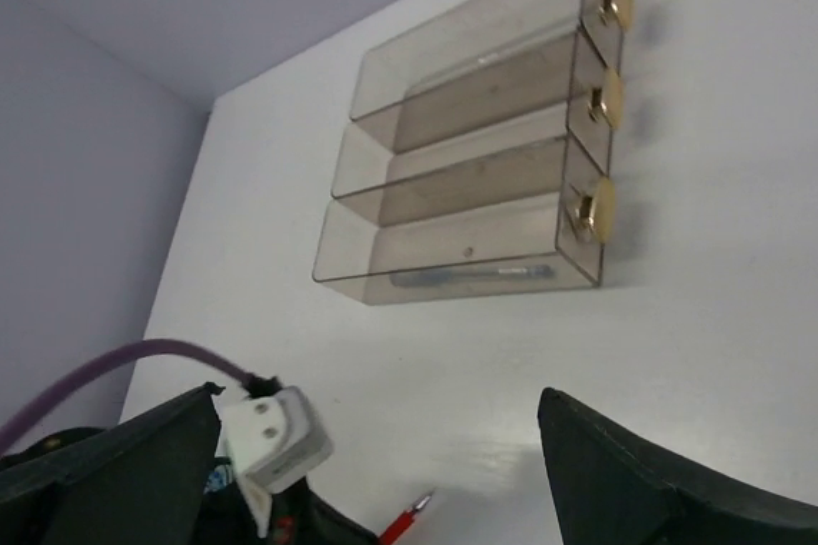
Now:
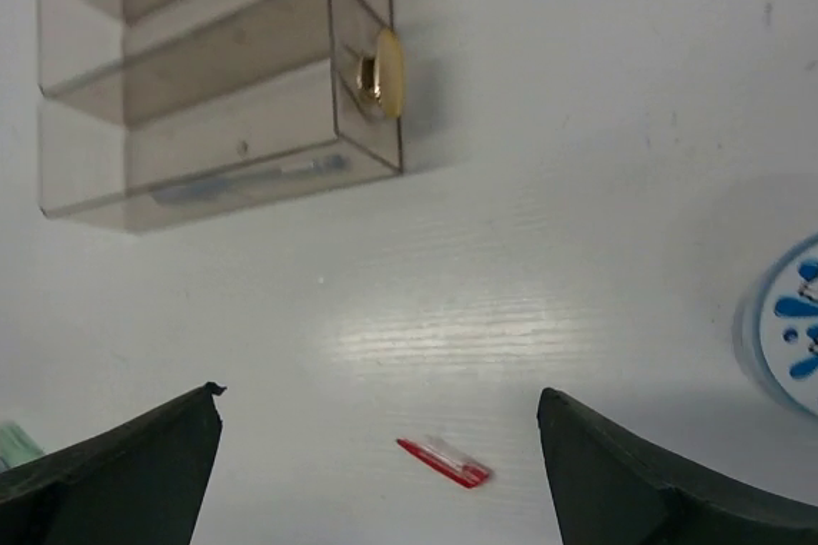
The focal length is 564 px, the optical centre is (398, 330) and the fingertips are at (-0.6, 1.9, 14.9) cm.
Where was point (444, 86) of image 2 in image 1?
[645, 223]
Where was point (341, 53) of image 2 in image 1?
[567, 190]
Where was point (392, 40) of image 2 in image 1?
[609, 185]
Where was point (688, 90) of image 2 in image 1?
out of view
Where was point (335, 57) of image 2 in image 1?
[563, 192]
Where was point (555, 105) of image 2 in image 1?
[742, 246]
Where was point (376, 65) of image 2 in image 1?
[593, 202]
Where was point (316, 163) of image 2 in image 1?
[528, 270]
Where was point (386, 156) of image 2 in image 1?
[589, 271]
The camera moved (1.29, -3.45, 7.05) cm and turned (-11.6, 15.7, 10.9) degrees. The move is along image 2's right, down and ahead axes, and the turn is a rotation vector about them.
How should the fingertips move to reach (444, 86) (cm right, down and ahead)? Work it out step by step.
Same point in image 1: (645, 223)
Lens distortion: small
Without the rotation = (645, 223) rotated by (11.6, -15.7, -10.9) degrees = (453, 80)
Parallax in x = 453 − 444 = 9 px, too small to triangulate
Estimated depth ≈ 29.5 cm
Right of the camera = (x − centre x) × depth / focal length = (444 − 398) × 29.5 / 564 = 2.4 cm
Down from the camera = (y − centre y) × depth / focal length = (86 − 330) × 29.5 / 564 = -12.8 cm
Offset = (right, down, depth) − fingertips = (2.4, -12.8, 29.5) − (-0.6, 1.9, 14.9) = (3.0, -14.7, 14.6) cm
Between the fingers? no
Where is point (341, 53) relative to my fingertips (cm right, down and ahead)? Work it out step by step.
Same point in image 1: (567, 190)
Lens distortion: small, but the parallax is too slight for a reliable depth
Estimated depth ≈ 25.3 cm
Right of the camera = (x − centre x) × depth / focal length = (341 − 398) × 25.3 / 564 = -2.6 cm
Down from the camera = (y − centre y) × depth / focal length = (53 − 330) × 25.3 / 564 = -12.4 cm
Offset = (right, down, depth) − fingertips = (-2.6, -12.4, 25.3) − (-0.6, 1.9, 14.9) = (-2.0, -14.3, 10.4) cm
Between the fingers? no
